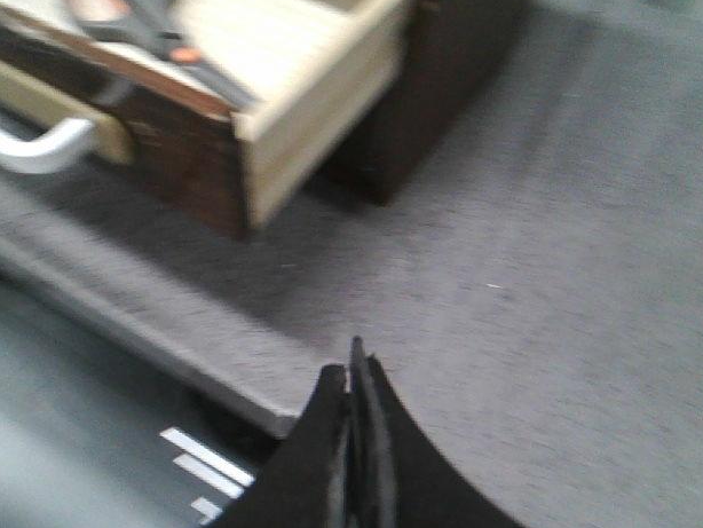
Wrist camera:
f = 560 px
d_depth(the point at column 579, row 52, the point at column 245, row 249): 7 inches
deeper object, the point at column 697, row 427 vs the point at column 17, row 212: The point at column 17, row 212
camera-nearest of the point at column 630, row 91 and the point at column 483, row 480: The point at column 483, row 480
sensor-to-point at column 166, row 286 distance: 15 inches
